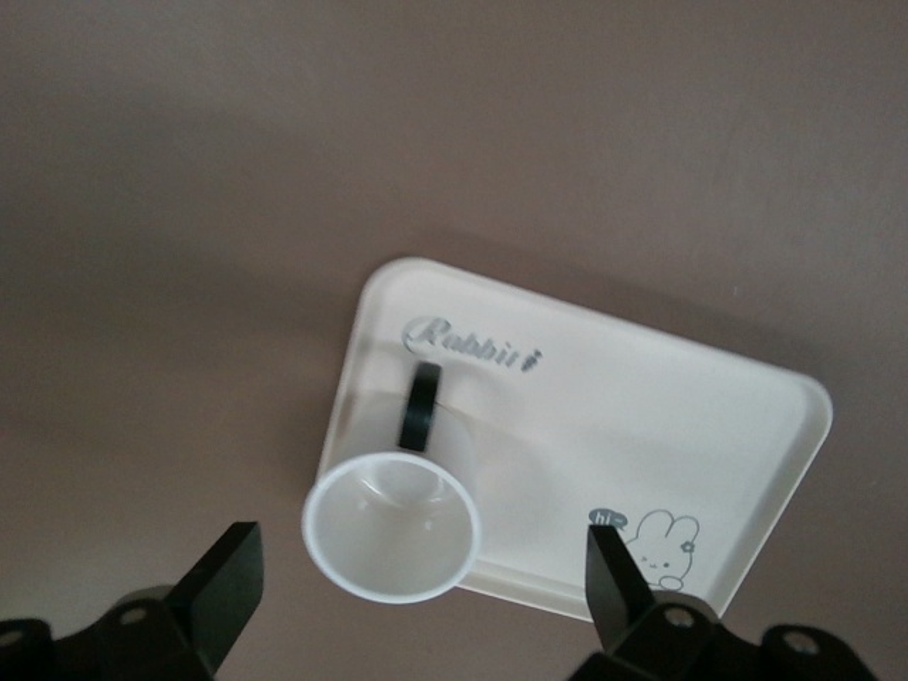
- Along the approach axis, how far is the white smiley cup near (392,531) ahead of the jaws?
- Close to 17.8 cm.
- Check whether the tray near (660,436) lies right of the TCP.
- yes
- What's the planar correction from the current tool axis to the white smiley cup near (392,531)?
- It's 3.2 cm to the left and 7.1 cm down.
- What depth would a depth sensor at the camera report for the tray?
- Approximately 36.3 cm.
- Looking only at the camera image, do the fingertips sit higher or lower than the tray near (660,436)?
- The fingertips are lower in the camera image.
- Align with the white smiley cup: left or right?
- I'd say left.
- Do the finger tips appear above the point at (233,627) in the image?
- Yes.
